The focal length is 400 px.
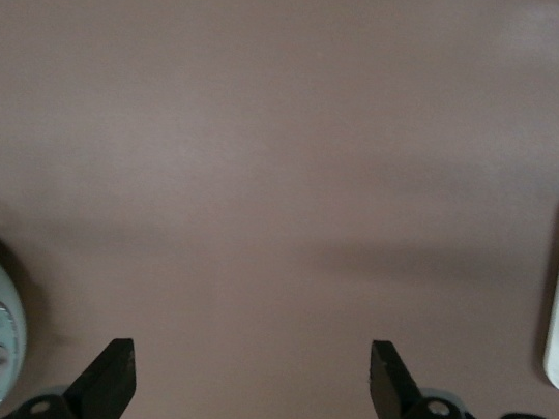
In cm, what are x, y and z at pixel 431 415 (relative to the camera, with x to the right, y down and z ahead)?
(3.9, 5.3, 10.2)

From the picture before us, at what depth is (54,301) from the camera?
1.531 feet

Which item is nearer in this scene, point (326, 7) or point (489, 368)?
point (326, 7)

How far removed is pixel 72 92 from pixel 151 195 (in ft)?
0.463

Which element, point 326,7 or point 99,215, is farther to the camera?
point 99,215

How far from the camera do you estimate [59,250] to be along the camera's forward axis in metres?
0.459

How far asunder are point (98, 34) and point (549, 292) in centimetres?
55.7

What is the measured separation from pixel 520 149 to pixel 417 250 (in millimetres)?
147

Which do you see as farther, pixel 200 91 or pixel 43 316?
pixel 43 316

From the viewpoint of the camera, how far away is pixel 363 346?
447 millimetres

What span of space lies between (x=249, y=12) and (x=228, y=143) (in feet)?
0.447

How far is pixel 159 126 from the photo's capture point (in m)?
0.435

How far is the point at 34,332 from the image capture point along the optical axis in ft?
1.551

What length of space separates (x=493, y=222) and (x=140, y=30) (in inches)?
16.80

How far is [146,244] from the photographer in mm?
451

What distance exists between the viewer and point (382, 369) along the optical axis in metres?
0.132

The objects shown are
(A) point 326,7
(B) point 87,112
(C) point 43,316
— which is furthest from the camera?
(C) point 43,316

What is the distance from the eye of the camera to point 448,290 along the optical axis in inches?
17.09

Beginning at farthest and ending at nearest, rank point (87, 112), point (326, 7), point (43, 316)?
point (43, 316), point (87, 112), point (326, 7)

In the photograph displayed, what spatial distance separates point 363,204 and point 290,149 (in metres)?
0.098

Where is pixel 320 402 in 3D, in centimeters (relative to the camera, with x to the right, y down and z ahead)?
(4.7, 22.2, 45.8)

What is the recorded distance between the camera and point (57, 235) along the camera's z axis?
45.7cm

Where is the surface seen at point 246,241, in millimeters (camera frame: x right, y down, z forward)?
(-36, 35, 443)
